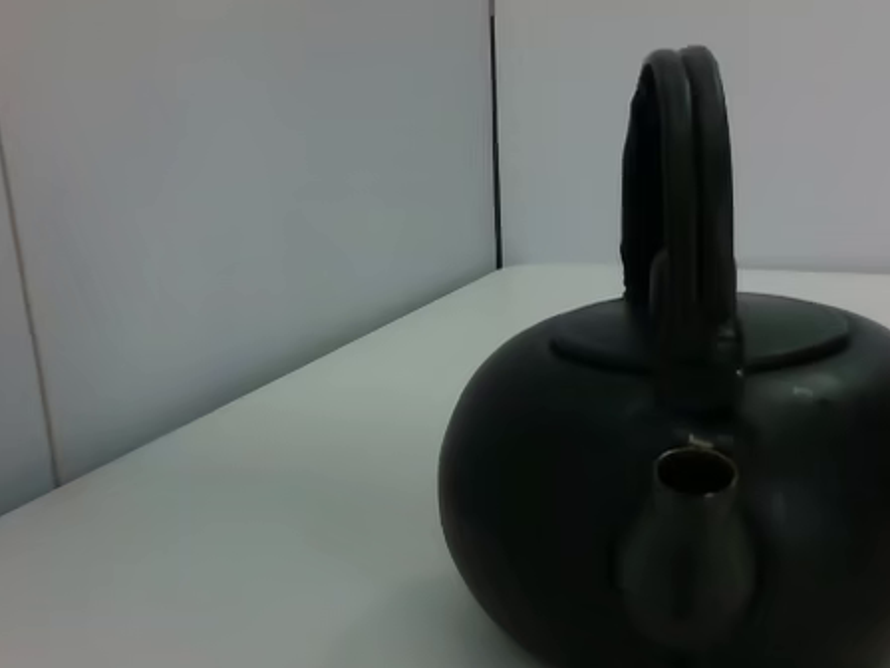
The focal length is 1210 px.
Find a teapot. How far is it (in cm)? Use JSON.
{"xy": [702, 531], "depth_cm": 23.8}
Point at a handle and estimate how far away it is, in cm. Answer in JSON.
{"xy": [684, 169], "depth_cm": 27.0}
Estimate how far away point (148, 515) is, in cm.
47.1
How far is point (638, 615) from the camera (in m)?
0.27
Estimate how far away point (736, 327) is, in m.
0.28
